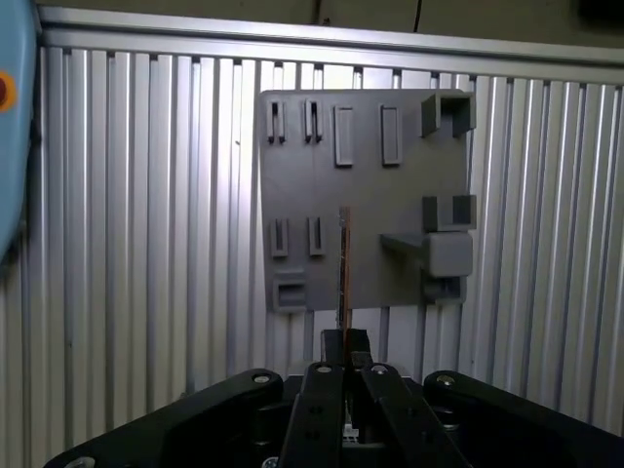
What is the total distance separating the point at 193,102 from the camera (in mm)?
367

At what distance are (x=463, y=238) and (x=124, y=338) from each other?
328 mm

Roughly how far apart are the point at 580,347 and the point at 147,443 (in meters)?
0.473

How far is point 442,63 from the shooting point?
0.381 meters

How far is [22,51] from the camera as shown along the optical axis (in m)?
0.316

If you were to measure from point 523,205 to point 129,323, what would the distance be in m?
0.419

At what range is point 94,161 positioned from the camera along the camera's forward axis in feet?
1.192

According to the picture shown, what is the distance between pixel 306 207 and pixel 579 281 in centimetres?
30.4

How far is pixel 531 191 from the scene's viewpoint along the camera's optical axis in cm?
39.7

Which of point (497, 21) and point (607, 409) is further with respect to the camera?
point (497, 21)

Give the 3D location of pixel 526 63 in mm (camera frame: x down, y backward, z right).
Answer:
(-178, -388, 217)

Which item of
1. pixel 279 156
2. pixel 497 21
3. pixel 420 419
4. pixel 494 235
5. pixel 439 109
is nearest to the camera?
pixel 420 419

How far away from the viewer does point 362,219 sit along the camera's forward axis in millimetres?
379

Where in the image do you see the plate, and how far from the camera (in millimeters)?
(365, 184), 375 millimeters

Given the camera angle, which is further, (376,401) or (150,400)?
(150,400)

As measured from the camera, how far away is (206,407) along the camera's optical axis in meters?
0.096

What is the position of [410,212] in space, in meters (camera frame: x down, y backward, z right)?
(-0.026, -0.380, 0.097)

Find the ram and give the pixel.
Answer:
(342, 258)

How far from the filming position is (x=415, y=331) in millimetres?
401
